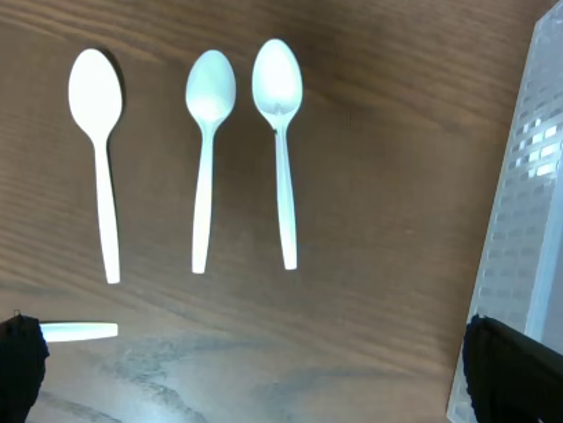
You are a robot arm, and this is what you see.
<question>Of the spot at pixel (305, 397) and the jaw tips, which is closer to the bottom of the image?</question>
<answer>The spot at pixel (305, 397) is closer to the bottom edge than the jaw tips.</answer>
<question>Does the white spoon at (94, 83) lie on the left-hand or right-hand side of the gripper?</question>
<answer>I'd say left.</answer>
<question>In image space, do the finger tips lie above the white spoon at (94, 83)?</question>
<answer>No.</answer>
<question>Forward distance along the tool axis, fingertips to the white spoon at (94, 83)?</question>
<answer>Around 0.257 metres forward.</answer>
